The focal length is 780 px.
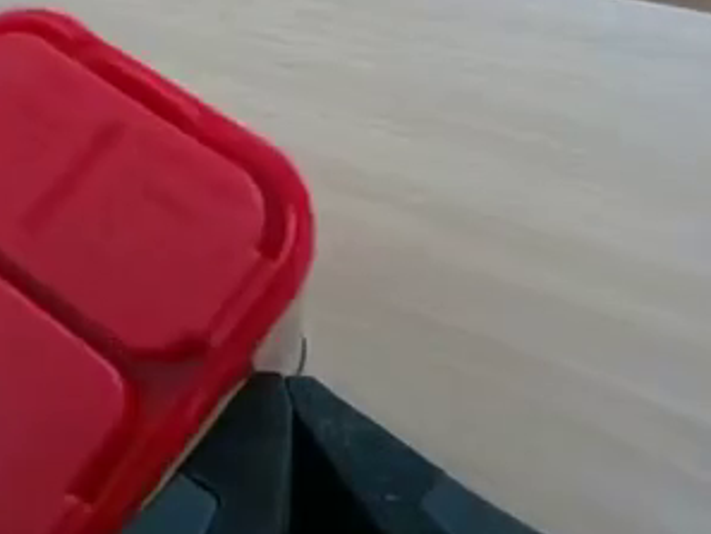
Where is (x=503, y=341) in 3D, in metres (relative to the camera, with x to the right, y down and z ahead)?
(0.027, 0.014, 0.156)

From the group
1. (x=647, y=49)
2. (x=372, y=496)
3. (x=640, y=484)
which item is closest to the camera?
(x=372, y=496)

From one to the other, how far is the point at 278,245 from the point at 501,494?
0.293 ft

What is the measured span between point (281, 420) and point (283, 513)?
0.069ft

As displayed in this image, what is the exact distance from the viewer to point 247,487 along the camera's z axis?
0.070 meters

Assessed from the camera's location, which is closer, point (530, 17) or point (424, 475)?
point (424, 475)

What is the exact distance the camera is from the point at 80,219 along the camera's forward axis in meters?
0.076

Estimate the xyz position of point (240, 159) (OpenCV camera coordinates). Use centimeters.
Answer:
(-1.2, -1.1, 7.9)

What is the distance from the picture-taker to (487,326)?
15.7 centimetres

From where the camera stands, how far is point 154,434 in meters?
0.073

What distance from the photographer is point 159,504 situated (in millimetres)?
65

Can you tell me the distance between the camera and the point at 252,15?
0.172 metres

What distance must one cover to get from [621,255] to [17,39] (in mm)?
122

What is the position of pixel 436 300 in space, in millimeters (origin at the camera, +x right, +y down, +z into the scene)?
(15, 7, 157)

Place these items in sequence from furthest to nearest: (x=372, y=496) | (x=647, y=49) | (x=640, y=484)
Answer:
(x=647, y=49) > (x=640, y=484) > (x=372, y=496)

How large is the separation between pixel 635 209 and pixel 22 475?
0.132 metres

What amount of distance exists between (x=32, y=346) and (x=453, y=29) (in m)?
0.128

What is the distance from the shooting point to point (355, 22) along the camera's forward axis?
17.3 cm

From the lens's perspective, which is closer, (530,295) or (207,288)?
(207,288)

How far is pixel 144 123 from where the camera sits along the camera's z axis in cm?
7.9

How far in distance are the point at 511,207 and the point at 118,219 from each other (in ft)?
0.337

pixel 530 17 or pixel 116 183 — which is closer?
pixel 116 183

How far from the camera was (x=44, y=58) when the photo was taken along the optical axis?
0.261ft
